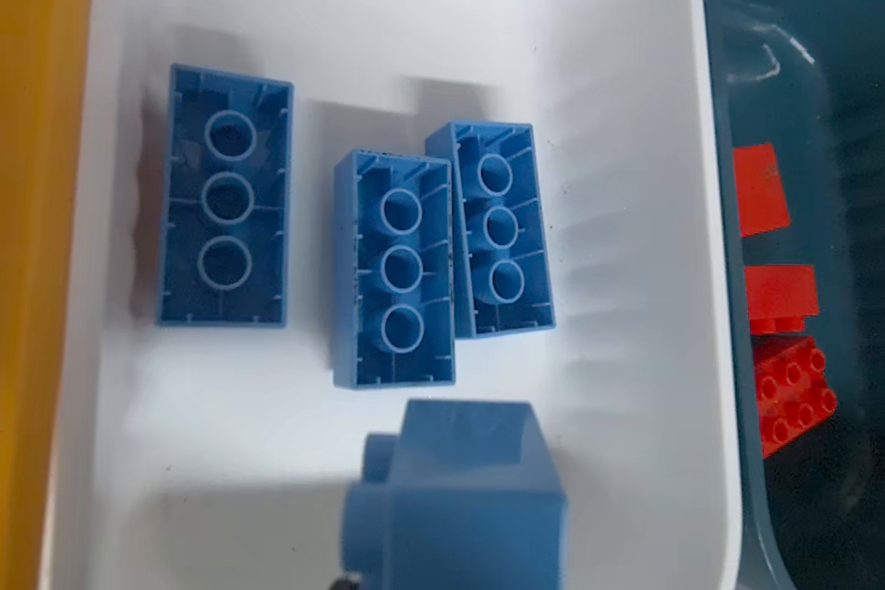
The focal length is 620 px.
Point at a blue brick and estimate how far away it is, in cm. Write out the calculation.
Location: (228, 154)
Edge pixels: (222, 324), (229, 74)
Apparent size = sqrt((229 - 222)^2 + (324 - 74)^2) = 250 px
Physical size: about 6.3 cm
Depth = focal length * physical size / apparent size = 620 * 6.3 / 250 = 15.6 cm
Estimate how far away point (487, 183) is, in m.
0.204
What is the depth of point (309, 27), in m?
0.202
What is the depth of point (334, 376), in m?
0.186
